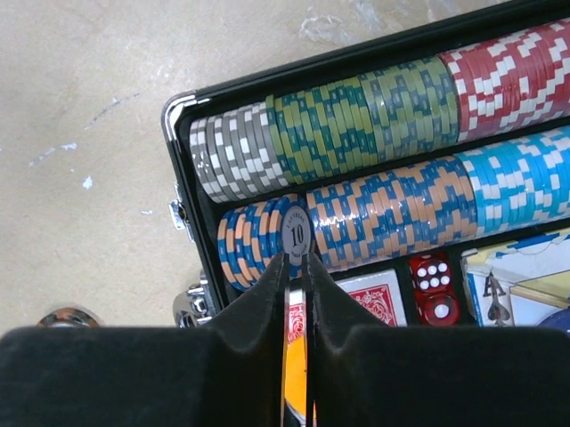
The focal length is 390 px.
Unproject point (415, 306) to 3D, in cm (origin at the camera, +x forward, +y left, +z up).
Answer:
(18.7, -6.4, -4.6)

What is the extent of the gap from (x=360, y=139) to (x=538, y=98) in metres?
0.072

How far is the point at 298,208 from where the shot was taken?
0.170 meters

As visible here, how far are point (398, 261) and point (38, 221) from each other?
0.656 feet

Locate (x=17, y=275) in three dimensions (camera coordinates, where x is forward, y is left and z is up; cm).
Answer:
(23.0, 15.7, -3.6)

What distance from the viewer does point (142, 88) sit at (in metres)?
0.208

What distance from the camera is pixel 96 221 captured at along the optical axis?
0.221 metres

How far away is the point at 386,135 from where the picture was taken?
0.156 meters

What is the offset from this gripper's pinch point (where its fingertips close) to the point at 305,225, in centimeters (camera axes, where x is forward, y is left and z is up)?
(1.9, -0.5, 1.2)

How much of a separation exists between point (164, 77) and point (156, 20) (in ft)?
0.094

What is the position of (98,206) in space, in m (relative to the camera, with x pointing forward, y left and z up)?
(0.219, 0.104, 0.004)

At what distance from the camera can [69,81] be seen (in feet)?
0.692

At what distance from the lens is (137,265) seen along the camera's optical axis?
0.222 meters

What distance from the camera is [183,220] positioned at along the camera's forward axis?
180 millimetres

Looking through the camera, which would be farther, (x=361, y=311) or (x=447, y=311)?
(x=447, y=311)

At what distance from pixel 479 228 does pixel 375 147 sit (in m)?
0.055

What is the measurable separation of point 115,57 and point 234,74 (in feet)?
0.210

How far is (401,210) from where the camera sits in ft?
0.518

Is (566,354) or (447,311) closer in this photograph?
(566,354)

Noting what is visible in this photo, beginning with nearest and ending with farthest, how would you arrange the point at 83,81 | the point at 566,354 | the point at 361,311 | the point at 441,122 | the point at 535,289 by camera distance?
the point at 566,354 < the point at 361,311 < the point at 441,122 < the point at 535,289 < the point at 83,81

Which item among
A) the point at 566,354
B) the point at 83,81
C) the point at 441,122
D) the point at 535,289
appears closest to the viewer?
the point at 566,354

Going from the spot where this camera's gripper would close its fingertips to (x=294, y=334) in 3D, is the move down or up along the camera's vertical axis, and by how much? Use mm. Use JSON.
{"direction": "down", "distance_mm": 42}

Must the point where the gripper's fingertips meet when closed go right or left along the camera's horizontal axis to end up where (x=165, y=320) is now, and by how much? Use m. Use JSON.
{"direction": "left", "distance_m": 0.073}

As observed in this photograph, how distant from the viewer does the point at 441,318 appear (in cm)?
18.1

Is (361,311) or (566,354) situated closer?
(566,354)

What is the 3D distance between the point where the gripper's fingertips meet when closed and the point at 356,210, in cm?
3.4

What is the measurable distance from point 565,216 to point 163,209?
19.5 cm
